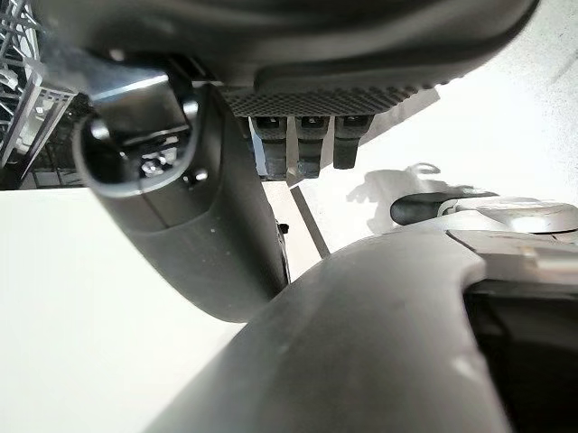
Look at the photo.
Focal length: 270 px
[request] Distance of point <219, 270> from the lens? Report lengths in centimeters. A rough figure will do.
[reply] 7 cm
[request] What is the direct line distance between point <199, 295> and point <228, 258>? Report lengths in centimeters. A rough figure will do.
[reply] 2 cm
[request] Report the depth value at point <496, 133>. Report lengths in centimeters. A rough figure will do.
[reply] 49 cm
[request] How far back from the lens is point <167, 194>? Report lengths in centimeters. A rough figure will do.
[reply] 5 cm
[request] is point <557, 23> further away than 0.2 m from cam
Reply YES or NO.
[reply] YES
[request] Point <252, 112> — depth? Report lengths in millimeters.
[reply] 79 mm
